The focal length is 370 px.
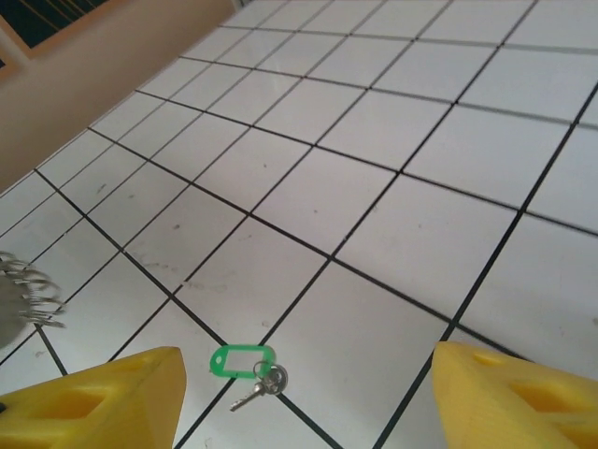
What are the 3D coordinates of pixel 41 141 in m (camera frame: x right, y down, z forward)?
(-0.422, -0.142, 0.600)

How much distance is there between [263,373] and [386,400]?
0.270ft

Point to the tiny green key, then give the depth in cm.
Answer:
[244,359], 25.8 cm

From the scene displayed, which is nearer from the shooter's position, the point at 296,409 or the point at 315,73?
the point at 296,409

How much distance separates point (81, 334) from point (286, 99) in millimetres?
332

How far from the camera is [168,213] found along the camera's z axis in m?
0.385

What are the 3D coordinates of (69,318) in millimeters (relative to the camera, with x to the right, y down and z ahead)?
(-211, 83, 337)

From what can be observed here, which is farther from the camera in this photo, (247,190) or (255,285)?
(247,190)

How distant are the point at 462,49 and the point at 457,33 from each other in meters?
0.036

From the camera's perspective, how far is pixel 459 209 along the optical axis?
27.8 centimetres

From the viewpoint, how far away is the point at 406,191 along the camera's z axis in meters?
0.305

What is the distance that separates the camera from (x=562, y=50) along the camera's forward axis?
351mm

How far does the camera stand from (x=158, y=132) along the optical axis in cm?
50.2

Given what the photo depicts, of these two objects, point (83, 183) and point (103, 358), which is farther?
point (83, 183)

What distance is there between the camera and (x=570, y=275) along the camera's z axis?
224 mm

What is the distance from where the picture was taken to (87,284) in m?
0.358

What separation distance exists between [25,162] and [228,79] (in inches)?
14.27

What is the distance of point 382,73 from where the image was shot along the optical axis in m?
0.424
